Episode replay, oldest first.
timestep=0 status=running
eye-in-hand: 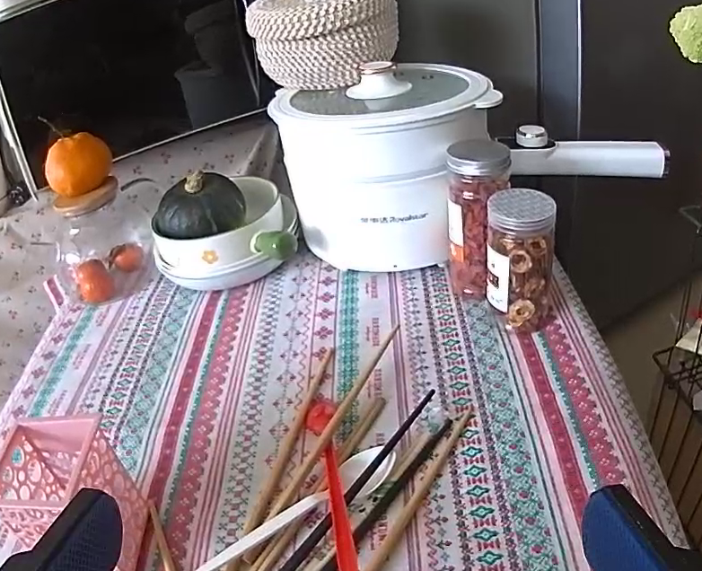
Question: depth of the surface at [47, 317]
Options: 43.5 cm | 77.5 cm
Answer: 77.5 cm

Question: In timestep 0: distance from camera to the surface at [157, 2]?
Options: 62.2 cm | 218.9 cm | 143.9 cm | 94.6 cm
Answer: 62.2 cm

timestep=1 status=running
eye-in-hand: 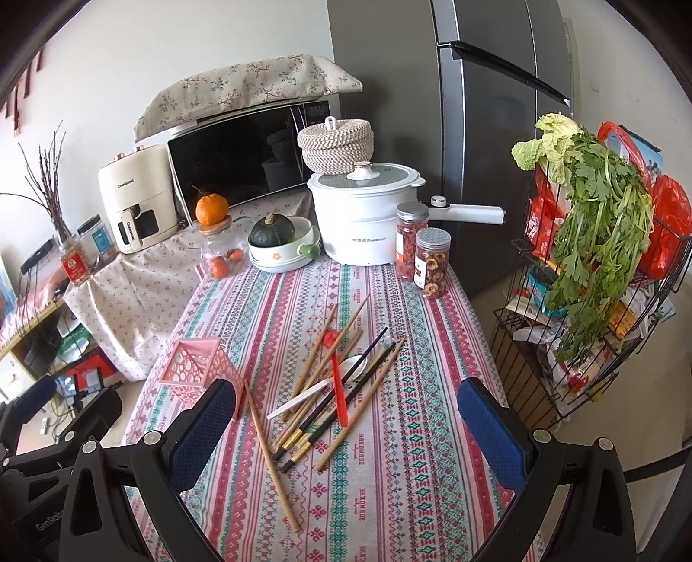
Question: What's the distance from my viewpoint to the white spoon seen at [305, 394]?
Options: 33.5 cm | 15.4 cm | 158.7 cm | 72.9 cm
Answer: 33.5 cm

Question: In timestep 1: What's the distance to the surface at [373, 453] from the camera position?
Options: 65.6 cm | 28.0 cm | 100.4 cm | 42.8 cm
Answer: 28.0 cm

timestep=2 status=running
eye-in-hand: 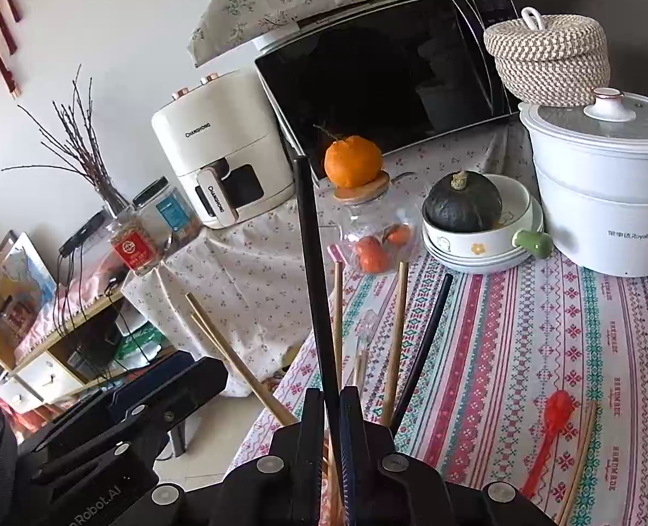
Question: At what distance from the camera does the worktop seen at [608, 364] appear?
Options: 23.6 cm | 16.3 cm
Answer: 23.6 cm

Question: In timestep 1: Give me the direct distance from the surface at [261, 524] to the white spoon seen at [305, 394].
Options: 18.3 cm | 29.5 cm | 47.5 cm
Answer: 18.3 cm

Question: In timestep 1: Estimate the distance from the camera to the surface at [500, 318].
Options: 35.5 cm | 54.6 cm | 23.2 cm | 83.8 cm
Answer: 54.6 cm

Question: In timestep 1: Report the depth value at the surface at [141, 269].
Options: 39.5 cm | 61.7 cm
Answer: 61.7 cm

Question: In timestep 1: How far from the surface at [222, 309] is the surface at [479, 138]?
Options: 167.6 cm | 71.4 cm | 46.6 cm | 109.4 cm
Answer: 71.4 cm

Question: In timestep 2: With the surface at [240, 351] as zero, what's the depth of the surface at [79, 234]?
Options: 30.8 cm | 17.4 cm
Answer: 17.4 cm

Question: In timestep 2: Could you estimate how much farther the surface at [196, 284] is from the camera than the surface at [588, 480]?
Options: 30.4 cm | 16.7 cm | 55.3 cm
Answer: 55.3 cm

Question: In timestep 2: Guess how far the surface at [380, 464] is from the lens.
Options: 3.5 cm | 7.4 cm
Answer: 7.4 cm

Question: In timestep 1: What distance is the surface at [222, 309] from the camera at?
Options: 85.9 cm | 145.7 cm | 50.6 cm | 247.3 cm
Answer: 50.6 cm

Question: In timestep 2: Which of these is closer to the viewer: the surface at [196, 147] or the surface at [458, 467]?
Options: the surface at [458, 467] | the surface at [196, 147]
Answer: the surface at [458, 467]

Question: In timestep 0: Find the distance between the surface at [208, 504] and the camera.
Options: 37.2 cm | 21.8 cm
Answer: 37.2 cm

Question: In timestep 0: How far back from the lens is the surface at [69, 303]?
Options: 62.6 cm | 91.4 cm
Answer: 62.6 cm

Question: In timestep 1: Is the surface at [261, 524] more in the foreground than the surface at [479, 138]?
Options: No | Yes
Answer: Yes

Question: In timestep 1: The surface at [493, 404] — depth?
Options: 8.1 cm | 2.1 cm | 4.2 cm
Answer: 8.1 cm

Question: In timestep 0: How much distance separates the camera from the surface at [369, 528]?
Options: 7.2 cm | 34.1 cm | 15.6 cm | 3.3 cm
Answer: 34.1 cm

